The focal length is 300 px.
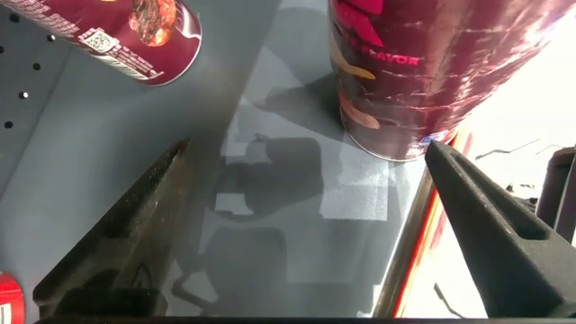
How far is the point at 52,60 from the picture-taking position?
0.232m

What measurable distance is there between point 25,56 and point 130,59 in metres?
0.109

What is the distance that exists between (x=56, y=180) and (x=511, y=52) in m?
0.281

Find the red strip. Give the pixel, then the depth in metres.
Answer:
(432, 235), 0.153 metres

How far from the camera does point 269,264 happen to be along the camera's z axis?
170mm

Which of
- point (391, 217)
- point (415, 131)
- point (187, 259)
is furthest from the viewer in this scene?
point (187, 259)

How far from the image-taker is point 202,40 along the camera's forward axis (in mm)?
208

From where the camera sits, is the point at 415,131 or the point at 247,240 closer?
the point at 415,131

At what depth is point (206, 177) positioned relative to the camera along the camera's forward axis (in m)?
0.191

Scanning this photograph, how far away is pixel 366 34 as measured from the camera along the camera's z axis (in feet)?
0.243

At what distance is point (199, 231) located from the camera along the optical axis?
7.27 inches

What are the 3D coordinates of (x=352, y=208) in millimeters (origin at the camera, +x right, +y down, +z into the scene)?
(36, 25, 165)

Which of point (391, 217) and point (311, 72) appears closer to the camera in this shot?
point (391, 217)

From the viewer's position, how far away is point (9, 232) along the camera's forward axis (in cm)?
22.3

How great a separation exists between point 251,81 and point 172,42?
0.055 meters

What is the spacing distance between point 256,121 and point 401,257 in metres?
0.117

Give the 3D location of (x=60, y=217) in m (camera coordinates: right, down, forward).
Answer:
(-0.171, 0.039, 0.214)

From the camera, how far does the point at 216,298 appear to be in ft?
0.572
